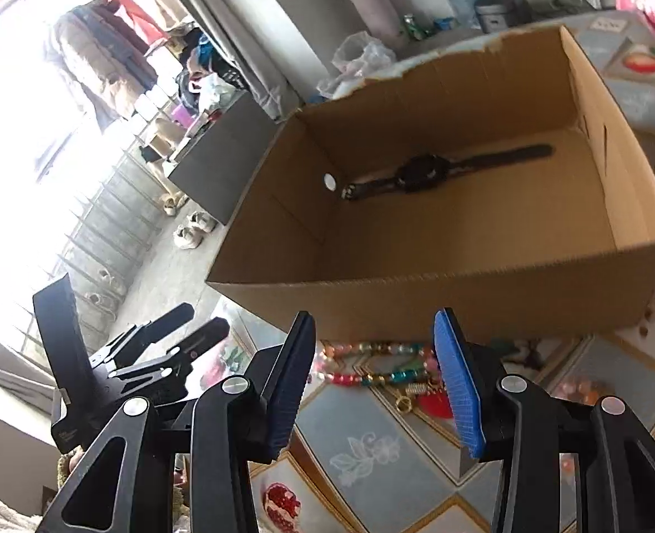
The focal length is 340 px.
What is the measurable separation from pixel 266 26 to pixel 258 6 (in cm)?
12.6

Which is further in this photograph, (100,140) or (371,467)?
(100,140)

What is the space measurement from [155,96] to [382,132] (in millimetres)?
2562

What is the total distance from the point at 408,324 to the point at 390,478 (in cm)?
10.7

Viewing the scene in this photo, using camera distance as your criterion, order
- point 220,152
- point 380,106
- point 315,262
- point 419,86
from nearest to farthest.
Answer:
point 419,86, point 380,106, point 315,262, point 220,152

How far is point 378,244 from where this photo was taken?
305mm

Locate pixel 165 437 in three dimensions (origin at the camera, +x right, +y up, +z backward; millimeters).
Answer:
(-42, -43, -71)

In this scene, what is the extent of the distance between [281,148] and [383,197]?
119 mm

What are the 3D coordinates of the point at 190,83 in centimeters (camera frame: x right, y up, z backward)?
(-75.6, 93.0, -151.0)

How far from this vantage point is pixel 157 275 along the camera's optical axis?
1.919m

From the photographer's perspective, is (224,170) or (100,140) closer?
(224,170)

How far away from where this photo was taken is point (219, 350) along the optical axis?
371mm

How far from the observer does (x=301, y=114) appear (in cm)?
34.2

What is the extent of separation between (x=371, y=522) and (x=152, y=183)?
8.552ft

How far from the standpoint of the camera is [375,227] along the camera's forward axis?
0.317 m

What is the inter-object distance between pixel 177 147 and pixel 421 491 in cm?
163.7

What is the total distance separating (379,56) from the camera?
140.4 cm

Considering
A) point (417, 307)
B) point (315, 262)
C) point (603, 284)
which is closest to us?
point (603, 284)

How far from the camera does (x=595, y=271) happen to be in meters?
0.107

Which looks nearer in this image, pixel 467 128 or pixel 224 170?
pixel 467 128

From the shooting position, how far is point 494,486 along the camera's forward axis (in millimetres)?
152

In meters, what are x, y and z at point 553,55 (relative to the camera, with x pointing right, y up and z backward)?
(0.175, 0.166, -0.188)

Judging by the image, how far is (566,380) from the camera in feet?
0.513
